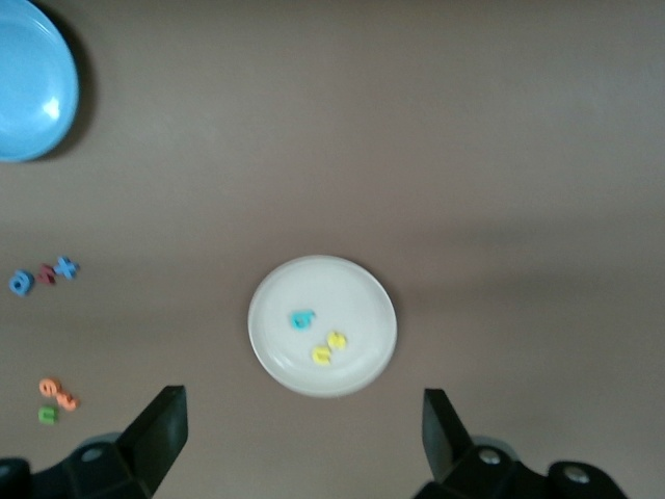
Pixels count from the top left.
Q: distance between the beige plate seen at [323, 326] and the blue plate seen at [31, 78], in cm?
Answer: I get 49.0 centimetres.
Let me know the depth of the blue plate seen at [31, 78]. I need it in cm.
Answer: Roughly 50.0 centimetres.
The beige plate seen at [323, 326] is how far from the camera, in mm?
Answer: Estimated at 561 millimetres.
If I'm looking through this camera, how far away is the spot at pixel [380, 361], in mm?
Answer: 551 millimetres or so.
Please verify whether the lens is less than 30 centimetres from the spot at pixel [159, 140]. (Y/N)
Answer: N
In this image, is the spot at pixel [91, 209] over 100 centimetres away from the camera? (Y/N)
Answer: N
